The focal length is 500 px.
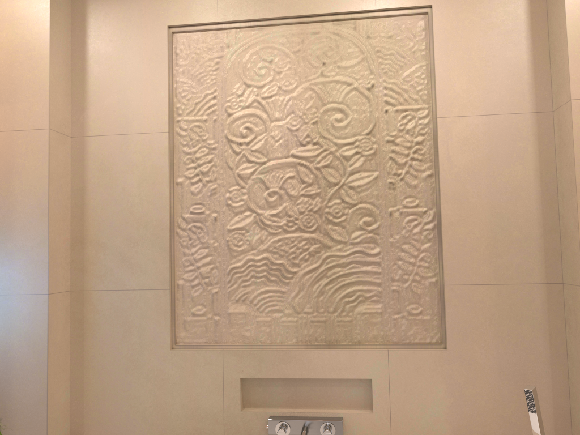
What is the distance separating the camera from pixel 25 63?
6.51 ft

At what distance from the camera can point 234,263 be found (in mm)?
2018

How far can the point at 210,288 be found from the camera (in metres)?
2.02

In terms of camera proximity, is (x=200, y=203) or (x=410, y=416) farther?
(x=200, y=203)

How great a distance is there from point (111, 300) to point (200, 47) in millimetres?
1103

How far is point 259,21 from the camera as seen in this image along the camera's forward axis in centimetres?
205

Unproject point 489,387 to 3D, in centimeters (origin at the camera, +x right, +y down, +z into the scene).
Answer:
(73, 63, 185)

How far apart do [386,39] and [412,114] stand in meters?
0.32

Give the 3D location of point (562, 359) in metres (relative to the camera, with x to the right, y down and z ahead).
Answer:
(0.99, 0.52, 1.83)

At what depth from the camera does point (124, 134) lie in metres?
2.08

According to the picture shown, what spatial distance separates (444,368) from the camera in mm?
1871

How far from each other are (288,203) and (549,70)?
1.11m

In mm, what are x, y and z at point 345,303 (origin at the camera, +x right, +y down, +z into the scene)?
(217, 336, 1954)

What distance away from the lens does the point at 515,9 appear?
1.92 meters

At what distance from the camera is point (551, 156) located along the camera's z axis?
1871 mm

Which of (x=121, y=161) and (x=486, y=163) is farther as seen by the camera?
(x=121, y=161)

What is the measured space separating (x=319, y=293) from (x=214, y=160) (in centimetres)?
69

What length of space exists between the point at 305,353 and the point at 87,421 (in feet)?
3.04

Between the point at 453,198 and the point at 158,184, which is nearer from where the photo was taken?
the point at 453,198

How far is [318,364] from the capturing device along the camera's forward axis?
6.32 ft

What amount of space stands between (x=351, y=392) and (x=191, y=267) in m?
0.80
